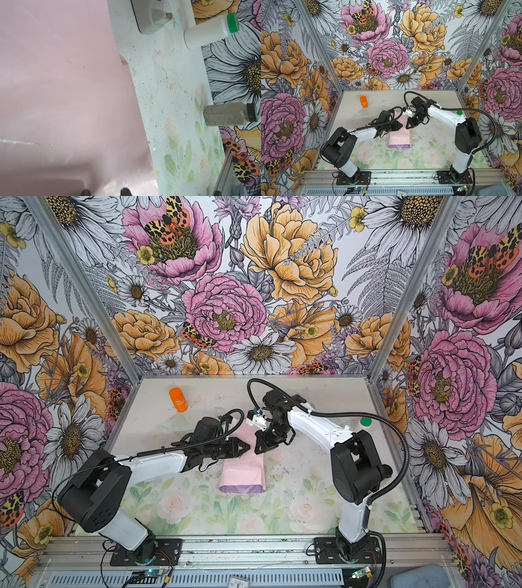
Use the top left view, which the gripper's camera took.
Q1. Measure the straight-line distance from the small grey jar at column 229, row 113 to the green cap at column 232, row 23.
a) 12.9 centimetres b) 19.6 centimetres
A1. b

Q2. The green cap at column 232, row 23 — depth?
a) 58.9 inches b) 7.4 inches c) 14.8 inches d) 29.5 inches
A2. c

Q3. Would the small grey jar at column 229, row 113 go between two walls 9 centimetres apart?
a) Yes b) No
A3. a

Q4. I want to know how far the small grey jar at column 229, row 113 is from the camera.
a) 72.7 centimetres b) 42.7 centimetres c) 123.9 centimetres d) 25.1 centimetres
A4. b

